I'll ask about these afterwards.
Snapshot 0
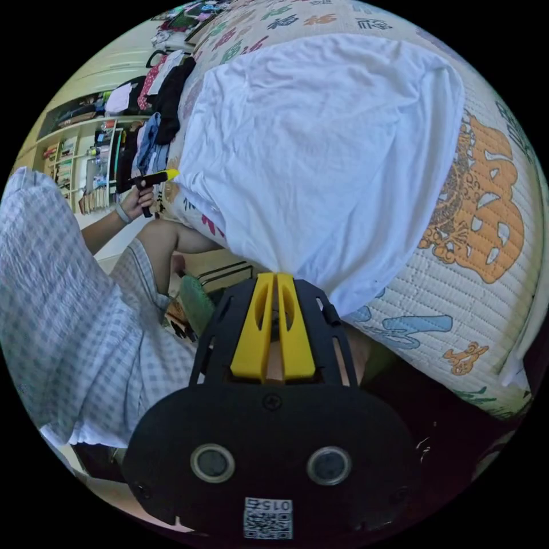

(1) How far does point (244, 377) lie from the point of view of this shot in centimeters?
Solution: 5.9
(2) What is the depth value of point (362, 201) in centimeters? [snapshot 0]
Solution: 11.4
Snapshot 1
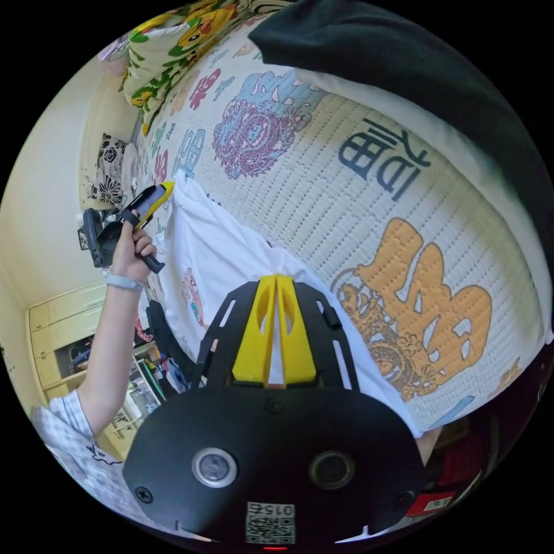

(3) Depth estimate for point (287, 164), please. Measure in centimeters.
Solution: 12.3
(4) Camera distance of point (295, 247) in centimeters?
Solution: 14.2
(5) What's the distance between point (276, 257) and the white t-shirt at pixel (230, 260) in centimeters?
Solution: 7.2
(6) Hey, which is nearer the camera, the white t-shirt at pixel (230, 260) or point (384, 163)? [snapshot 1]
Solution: point (384, 163)
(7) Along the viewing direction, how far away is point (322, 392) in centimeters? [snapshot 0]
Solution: 4.7
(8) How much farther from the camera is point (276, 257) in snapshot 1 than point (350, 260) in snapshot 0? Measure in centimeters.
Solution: 2.3
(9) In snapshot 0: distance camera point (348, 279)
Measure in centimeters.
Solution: 13.3
